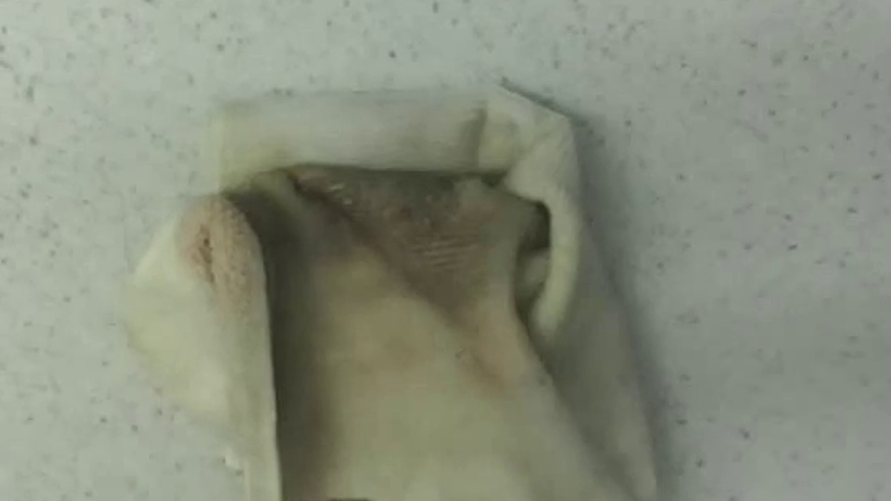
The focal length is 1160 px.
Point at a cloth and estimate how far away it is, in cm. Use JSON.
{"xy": [371, 317], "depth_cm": 32.4}
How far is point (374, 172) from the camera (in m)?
0.32
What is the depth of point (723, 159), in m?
0.33
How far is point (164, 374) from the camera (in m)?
0.35
